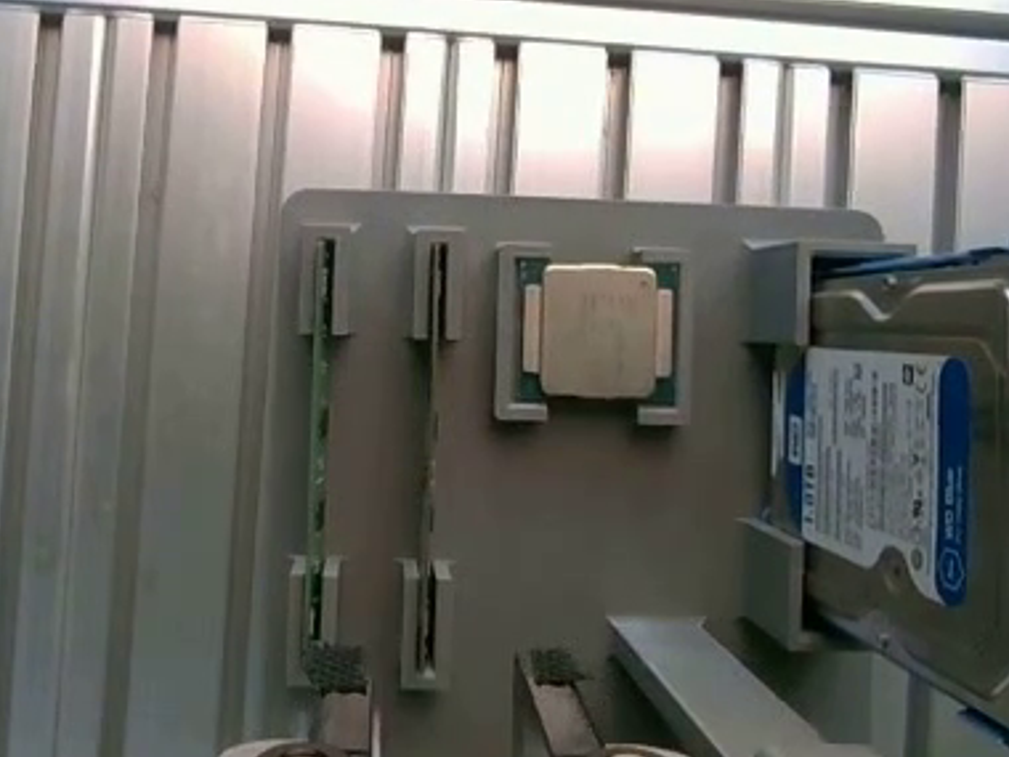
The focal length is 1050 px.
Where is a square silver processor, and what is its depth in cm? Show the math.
Location: (596, 304)
Edge pixels: (600, 266), (600, 397)
Size in the image = 397 - 266 = 131 px
Real size ≈ 4.3 cm
Distance = focal length × real size / size in the image = 1050 × 4.3 / 131 = 34.5 cm
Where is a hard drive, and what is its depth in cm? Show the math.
Location: (973, 516)
Edge pixels: (965, 701), (970, 263)
Size in the image = √((970 - 965)² + (701 - 263)²) = 438 px
Real size ≈ 10.1 cm
Distance = focal length × real size / size in the image = 1050 × 10.1 / 438 = 24.2 cm
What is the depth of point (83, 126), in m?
0.360
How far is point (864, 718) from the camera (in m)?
0.356
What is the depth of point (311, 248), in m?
0.336
